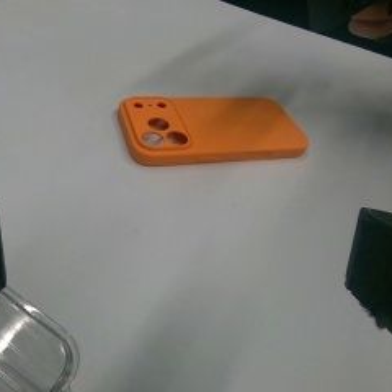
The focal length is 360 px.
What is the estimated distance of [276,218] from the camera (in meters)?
0.26

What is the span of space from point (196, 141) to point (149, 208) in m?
0.07

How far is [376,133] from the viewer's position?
37.3 cm

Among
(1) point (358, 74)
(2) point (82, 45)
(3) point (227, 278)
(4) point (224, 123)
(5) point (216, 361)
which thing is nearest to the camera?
(5) point (216, 361)

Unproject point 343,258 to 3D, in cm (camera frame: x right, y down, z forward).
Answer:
(9.5, 4.1, 24.8)

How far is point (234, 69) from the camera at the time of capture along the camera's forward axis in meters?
0.40

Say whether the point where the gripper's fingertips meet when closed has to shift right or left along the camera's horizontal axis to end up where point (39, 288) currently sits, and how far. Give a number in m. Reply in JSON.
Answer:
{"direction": "left", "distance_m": 0.074}

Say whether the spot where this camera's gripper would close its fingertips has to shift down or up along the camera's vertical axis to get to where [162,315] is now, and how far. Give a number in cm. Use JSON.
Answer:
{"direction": "down", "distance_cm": 5.6}

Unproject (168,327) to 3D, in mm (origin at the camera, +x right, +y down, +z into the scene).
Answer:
(-14, 68, 183)

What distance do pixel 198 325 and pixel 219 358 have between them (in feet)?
0.06

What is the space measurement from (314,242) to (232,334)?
0.09m

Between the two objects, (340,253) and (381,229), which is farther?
(340,253)

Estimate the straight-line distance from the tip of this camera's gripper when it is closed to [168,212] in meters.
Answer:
0.12

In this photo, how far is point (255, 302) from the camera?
20.7cm

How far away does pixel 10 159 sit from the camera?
0.756 ft

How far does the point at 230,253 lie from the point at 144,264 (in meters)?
0.06

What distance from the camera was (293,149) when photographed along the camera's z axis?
0.997ft

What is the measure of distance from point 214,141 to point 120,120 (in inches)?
3.10

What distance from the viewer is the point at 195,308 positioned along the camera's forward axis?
7.64 inches

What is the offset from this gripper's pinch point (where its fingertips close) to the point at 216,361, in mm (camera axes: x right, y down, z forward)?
(17, 74, 64)

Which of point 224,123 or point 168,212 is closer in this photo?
point 168,212

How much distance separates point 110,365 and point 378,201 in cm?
23.8

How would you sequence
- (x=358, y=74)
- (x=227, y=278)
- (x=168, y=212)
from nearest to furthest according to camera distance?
1. (x=227, y=278)
2. (x=168, y=212)
3. (x=358, y=74)

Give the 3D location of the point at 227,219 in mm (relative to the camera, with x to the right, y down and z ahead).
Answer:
(20, 16, 245)

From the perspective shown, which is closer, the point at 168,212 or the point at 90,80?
the point at 168,212

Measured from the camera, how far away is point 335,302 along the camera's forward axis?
0.22 m

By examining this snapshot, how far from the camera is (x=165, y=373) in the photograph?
0.17 metres
